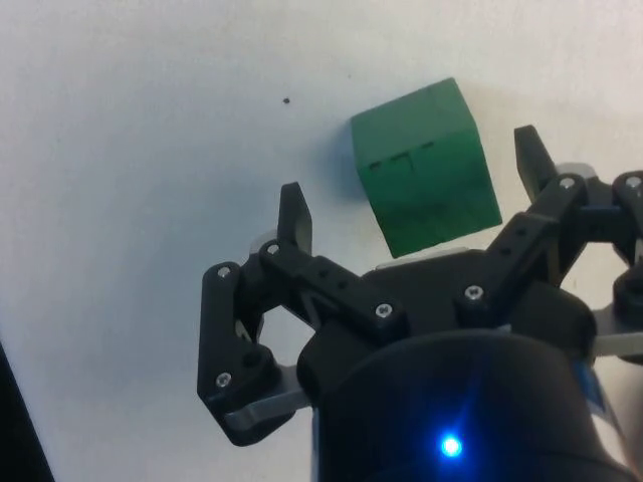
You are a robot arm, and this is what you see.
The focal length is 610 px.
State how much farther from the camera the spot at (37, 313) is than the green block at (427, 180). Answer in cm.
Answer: 11.7 cm.
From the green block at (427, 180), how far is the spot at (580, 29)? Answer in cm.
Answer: 10.0 cm.
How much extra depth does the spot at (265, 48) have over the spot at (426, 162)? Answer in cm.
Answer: 3.5 cm.
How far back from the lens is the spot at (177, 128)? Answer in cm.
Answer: 28.4 cm.
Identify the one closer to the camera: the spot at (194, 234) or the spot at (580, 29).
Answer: The spot at (580, 29).
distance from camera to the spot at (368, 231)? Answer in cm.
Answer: 31.9 cm.
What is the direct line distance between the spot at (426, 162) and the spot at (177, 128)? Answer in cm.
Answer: 12.2 cm.
